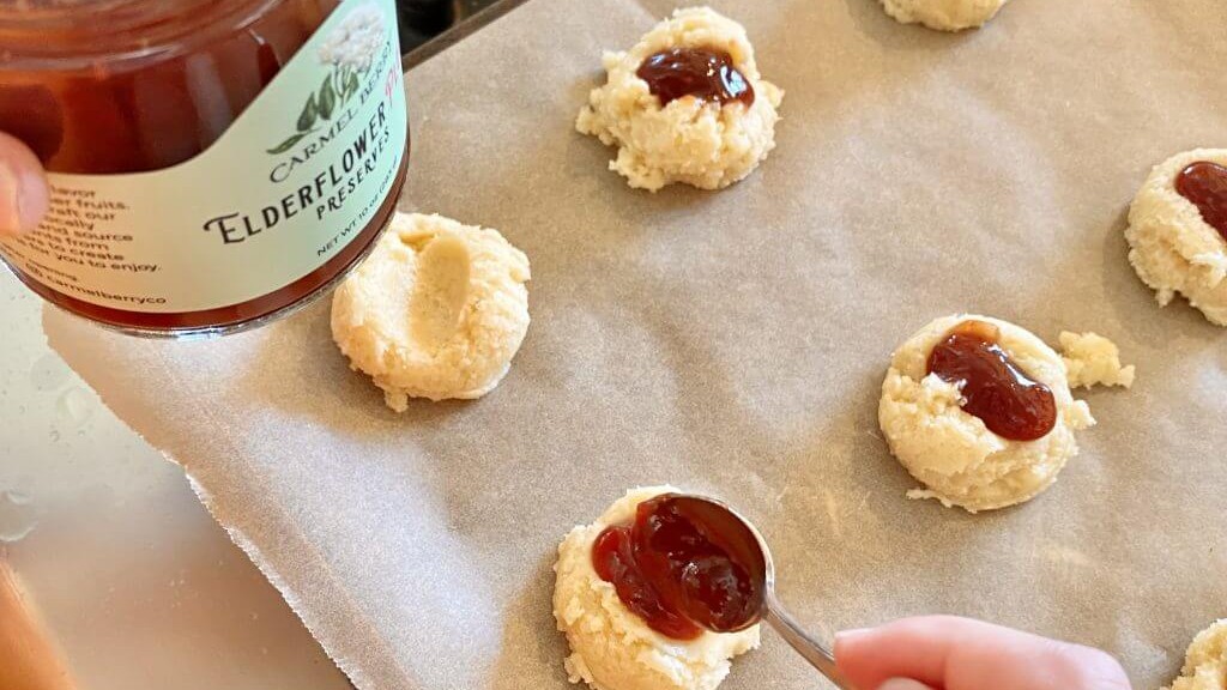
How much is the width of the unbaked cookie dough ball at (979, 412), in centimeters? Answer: 4.4 centimeters.
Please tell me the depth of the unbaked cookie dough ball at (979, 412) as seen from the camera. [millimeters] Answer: 332 millimeters.
